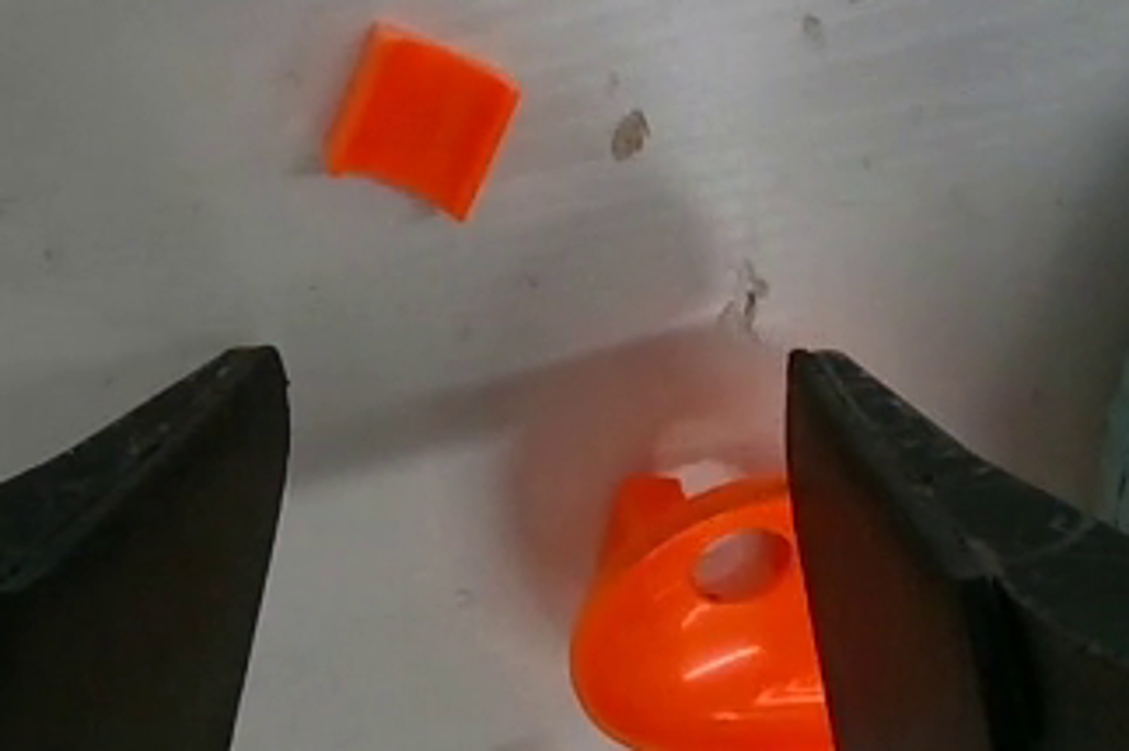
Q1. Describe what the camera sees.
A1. Two dark gripper jaws are open over a scuffed pale surface with a small orange block and a glossy curved orange piece on it.

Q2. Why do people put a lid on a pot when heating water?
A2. It keeps heat in so the water boils sooner.

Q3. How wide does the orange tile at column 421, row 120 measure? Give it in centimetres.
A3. 1.7 cm

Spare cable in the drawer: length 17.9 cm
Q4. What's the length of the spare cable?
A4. 17.9 cm

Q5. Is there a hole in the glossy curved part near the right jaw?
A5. Yes, it has a hole through it.

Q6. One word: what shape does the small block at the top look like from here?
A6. Square

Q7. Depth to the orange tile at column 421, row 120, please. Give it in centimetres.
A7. 14.6 cm

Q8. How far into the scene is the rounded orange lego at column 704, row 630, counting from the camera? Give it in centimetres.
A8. 16.9 cm

